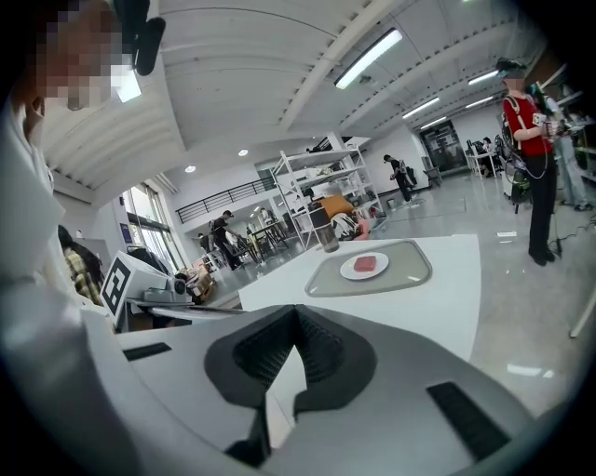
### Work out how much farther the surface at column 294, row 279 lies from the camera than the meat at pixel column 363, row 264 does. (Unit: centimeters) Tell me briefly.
Around 17.4 cm deeper.

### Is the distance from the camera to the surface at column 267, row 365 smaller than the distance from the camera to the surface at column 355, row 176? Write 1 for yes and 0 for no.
1

